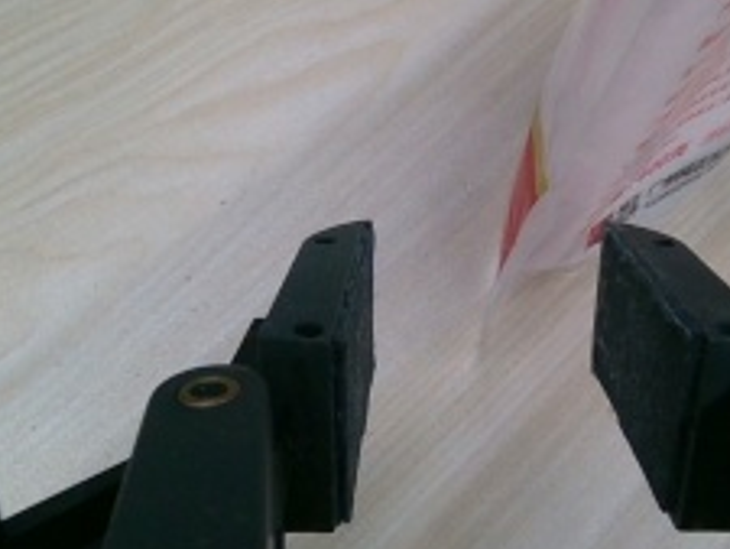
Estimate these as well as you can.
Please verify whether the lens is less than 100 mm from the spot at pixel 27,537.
Yes.

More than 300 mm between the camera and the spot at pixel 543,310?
No.

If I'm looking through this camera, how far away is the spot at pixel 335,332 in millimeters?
83 mm.

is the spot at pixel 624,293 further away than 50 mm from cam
Yes.

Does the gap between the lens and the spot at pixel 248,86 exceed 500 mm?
No.

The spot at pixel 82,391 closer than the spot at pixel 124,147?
Yes.

